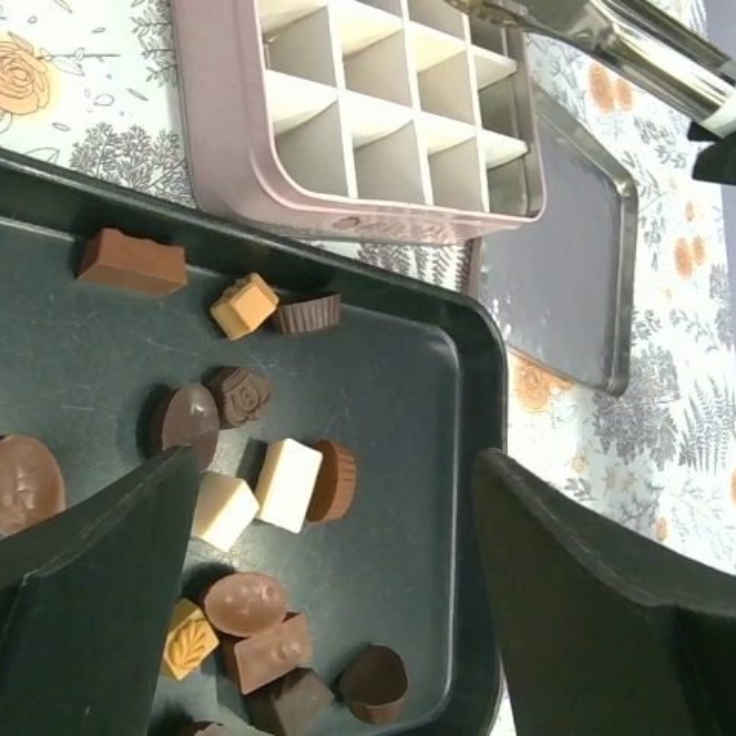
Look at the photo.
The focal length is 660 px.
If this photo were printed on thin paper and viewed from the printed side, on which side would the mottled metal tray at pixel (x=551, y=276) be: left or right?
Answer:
right
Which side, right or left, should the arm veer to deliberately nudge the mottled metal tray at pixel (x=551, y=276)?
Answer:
right
